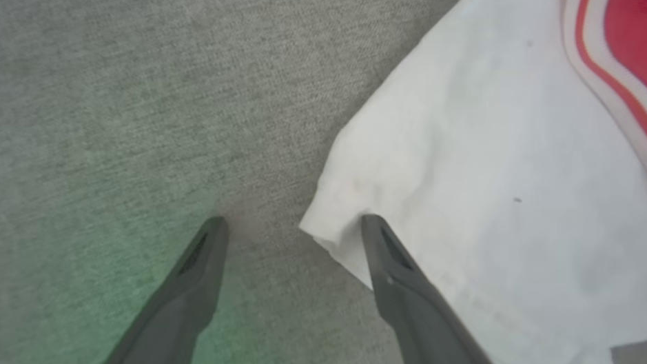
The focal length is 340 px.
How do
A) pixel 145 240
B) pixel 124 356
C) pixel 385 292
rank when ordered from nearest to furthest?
1. pixel 124 356
2. pixel 385 292
3. pixel 145 240

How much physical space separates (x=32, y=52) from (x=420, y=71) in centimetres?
13.4

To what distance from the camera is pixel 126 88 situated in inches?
4.26

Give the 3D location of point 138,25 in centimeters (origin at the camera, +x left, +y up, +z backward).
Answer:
(6.5, 5.5, -11.1)

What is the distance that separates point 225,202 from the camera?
0.111m

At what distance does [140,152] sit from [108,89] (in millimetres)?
24

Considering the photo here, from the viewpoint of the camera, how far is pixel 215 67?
0.114 metres

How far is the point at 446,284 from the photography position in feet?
0.391

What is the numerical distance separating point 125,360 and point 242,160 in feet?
0.221

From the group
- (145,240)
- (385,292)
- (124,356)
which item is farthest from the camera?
(145,240)

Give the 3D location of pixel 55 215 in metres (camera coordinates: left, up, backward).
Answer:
(0.085, -0.011, -0.101)

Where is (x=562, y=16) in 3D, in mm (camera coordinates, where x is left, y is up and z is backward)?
(-90, 63, -128)

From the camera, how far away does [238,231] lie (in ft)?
0.366

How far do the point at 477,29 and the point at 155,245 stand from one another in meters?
0.137

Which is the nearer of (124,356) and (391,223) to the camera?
(124,356)

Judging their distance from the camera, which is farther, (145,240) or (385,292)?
(145,240)

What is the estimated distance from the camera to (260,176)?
114 mm

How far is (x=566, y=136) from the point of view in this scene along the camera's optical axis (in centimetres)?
12.5

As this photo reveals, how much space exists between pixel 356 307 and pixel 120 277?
78 mm

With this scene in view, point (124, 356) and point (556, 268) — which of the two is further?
point (556, 268)

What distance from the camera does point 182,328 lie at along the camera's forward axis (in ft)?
0.234

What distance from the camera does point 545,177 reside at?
0.126 metres

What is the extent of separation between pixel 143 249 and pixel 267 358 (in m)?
0.054
